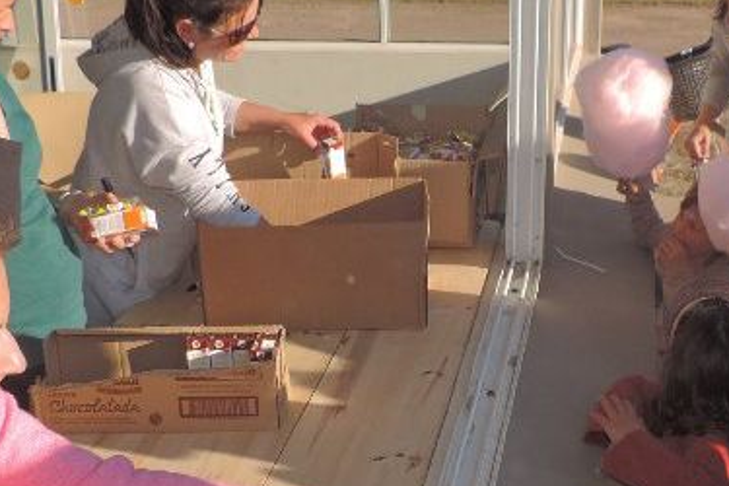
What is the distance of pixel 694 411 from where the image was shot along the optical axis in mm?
2549

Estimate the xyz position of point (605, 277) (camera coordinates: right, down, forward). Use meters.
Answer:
(0.85, 0.12, 4.34)

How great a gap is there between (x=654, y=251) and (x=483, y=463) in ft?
5.90

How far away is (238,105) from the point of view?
13.8 feet

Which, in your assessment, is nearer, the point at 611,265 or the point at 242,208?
the point at 242,208

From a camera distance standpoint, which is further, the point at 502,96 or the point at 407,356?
the point at 502,96

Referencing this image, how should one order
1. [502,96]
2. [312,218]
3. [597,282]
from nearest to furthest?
[312,218] < [597,282] < [502,96]

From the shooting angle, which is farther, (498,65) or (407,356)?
(498,65)

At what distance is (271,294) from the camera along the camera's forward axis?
3.41 metres

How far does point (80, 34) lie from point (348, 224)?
3.47m

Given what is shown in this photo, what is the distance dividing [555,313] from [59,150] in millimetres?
1843

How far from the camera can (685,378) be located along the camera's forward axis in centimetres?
254

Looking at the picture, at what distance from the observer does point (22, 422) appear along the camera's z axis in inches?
80.5

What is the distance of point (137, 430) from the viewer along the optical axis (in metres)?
2.94

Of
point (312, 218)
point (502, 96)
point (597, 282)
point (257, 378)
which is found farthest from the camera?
point (502, 96)

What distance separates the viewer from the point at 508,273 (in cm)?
399

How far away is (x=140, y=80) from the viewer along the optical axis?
3123mm

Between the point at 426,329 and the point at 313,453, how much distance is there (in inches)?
30.9

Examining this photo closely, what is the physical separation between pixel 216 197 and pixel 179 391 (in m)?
0.53

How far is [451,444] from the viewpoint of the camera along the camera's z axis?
2850 millimetres

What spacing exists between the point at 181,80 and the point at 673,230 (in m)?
1.67

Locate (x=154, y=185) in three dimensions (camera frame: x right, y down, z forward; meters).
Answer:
(-0.53, -0.14, 3.23)

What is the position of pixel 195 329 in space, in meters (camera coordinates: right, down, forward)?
(-0.39, 0.20, 2.94)
